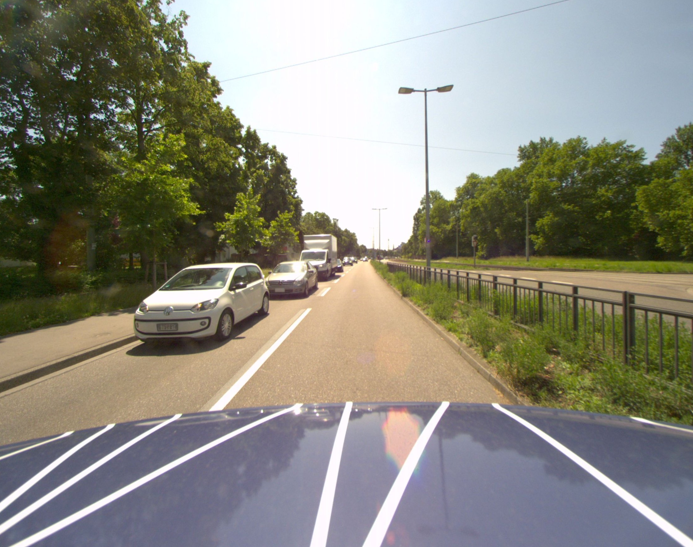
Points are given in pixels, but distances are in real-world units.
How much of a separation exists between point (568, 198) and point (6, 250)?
103 meters

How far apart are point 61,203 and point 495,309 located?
1466 centimetres

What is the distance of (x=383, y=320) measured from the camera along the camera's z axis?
24.5 feet

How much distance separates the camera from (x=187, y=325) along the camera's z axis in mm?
4939

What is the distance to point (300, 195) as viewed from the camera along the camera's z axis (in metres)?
42.4

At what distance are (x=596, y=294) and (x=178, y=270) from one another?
21.9 m

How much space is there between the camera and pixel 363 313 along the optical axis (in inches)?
329

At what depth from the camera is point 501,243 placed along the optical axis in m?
62.9

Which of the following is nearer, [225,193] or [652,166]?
[225,193]

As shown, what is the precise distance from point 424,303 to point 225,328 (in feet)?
15.5

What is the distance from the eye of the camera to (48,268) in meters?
11.2

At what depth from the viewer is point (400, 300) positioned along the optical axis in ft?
34.1

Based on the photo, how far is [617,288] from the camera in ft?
43.2

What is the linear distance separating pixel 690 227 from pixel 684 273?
3131cm

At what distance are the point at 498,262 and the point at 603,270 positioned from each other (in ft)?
68.4

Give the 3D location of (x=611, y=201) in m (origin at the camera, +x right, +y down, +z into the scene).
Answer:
(43.56, -11.82, 45.96)

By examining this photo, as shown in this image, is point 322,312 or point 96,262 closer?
point 322,312

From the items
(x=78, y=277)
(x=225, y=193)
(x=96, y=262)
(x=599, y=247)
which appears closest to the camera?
(x=78, y=277)

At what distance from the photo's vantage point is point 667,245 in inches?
1460

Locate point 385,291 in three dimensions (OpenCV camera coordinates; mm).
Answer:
(1787, 829, 13088)

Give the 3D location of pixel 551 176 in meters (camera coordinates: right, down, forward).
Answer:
(39.52, -18.78, 53.79)

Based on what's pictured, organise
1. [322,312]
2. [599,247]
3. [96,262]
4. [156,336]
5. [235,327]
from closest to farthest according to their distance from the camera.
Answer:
[156,336]
[235,327]
[322,312]
[96,262]
[599,247]

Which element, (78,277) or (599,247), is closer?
(78,277)
